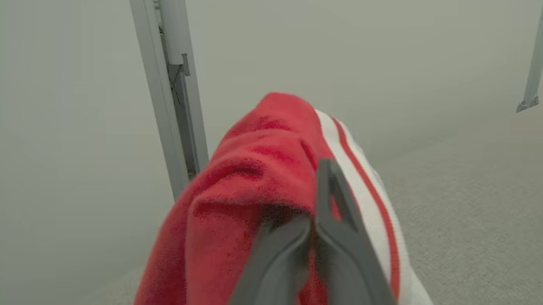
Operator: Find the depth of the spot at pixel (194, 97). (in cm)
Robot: ~64.0 cm.
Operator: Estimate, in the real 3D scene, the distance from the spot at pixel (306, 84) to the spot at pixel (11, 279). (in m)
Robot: ~0.567 m.
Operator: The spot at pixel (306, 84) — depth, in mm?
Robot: ~736 mm.
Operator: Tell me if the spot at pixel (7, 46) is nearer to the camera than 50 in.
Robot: Yep.
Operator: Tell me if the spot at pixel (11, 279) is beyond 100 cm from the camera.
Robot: Nope.
